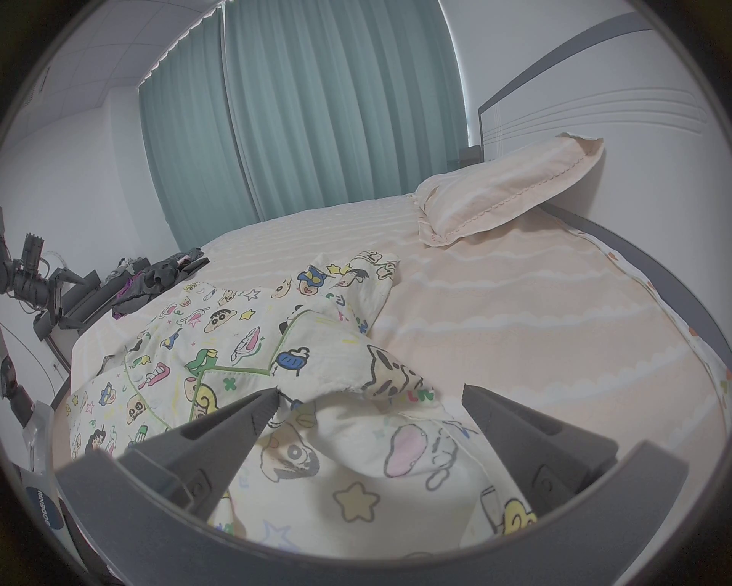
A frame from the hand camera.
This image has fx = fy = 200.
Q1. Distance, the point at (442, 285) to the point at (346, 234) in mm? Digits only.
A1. 317

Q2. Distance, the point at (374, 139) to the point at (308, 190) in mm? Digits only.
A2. 627

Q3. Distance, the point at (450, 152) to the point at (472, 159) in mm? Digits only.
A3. 314

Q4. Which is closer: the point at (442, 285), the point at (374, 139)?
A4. point at (442, 285)

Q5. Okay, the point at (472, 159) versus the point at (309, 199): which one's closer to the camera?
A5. point at (472, 159)

